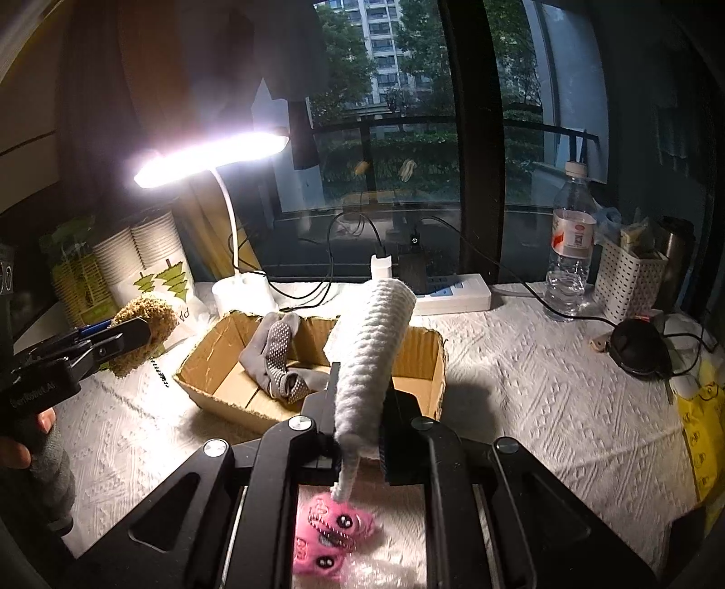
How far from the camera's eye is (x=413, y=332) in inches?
10.74

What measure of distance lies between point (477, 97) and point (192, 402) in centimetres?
60.9

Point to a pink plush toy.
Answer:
[331,539]

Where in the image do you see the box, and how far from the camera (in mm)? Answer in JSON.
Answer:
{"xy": [422, 358], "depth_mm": 281}

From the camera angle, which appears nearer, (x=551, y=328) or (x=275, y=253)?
(x=551, y=328)

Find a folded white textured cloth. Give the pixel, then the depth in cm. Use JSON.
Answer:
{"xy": [376, 345], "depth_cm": 10.0}

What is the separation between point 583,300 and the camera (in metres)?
0.36

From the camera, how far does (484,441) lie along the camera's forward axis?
0.703 ft

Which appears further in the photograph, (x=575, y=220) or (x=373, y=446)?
(x=575, y=220)

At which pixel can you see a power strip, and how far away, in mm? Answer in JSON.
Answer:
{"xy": [453, 294], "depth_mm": 393}

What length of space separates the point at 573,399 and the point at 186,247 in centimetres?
68.4

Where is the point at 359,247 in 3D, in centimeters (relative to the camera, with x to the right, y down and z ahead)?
(0.1, -11.1, 63.2)

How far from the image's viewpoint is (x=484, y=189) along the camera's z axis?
1.366 ft

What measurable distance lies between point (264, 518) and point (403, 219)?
573mm

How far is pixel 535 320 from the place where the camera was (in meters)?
0.35

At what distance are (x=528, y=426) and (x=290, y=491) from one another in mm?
257

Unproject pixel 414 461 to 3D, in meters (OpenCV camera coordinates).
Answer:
(0.016, 0.048, 0.069)

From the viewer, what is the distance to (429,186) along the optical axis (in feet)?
1.67

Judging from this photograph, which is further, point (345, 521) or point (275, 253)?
point (275, 253)

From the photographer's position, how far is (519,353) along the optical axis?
0.30 metres

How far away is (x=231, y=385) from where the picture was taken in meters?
0.31

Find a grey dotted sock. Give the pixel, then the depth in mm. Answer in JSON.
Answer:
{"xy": [277, 358], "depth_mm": 296}
